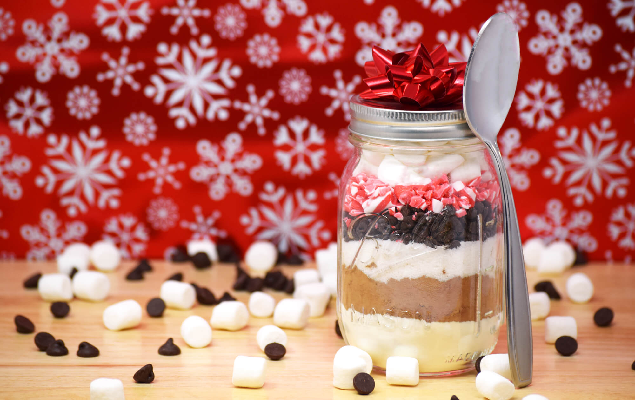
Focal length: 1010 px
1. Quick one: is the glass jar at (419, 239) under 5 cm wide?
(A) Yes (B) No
(B) No
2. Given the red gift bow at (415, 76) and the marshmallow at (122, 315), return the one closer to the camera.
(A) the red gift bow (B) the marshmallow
(A) the red gift bow
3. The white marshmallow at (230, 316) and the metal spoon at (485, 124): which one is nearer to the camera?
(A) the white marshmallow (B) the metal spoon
(B) the metal spoon
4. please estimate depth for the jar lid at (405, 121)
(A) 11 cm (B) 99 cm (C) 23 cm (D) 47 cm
(D) 47 cm
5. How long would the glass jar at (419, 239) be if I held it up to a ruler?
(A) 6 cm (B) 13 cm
(B) 13 cm
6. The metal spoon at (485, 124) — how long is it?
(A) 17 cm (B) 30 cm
(A) 17 cm
